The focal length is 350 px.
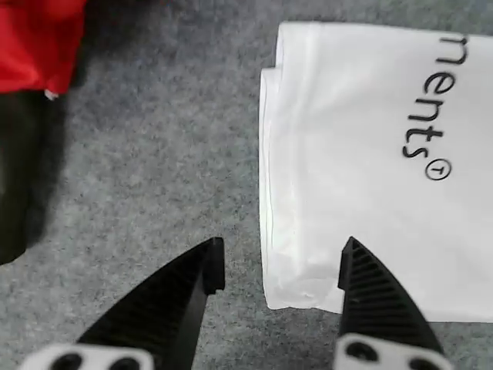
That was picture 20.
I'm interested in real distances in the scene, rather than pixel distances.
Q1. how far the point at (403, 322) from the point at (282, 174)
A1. 10.1 cm.

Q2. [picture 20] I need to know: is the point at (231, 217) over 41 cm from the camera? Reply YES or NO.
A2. NO.

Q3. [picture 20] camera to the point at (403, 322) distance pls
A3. 8.7 cm.

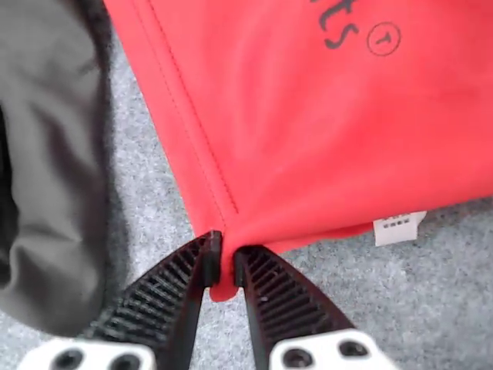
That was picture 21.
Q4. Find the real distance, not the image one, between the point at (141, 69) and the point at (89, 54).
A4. 2.7 cm.

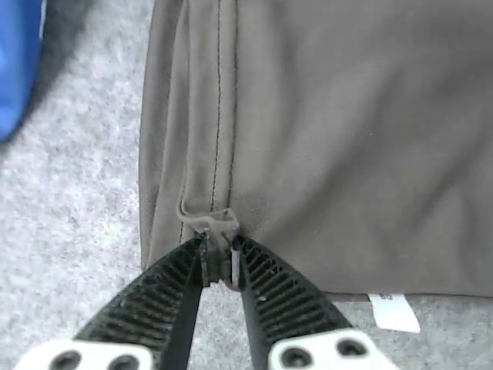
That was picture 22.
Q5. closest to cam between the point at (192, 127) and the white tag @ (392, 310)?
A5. The point at (192, 127).

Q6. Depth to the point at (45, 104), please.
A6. 14.7 cm.

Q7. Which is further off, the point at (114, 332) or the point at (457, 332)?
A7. The point at (457, 332).

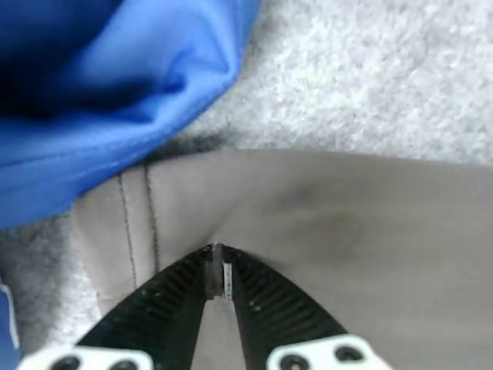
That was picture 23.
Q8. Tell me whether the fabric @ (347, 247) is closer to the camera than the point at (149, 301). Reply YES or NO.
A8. NO.

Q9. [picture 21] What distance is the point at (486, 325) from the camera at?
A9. 14.0 cm.

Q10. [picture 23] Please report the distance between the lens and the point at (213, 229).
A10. 13.8 cm.

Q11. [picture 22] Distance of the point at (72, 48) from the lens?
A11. 14.5 cm.

